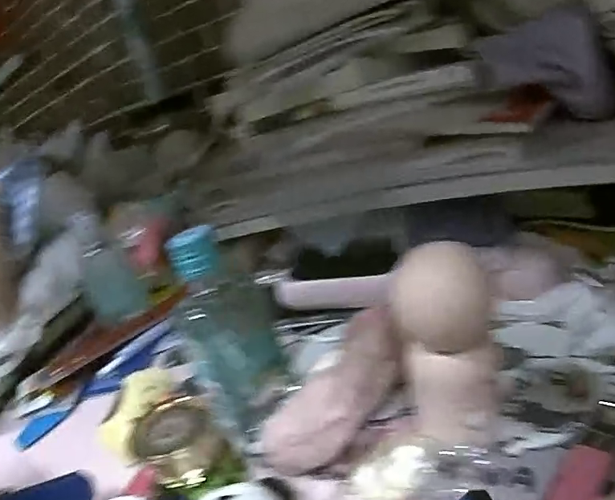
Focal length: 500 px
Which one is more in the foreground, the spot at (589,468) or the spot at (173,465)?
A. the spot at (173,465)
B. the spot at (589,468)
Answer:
B
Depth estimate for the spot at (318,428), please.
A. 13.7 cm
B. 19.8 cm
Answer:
B
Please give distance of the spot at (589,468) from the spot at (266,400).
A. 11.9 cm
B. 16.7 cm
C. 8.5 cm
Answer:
B
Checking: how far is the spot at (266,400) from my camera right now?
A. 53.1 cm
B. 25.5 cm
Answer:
B
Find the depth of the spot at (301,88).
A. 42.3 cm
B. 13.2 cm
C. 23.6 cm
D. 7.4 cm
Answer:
A
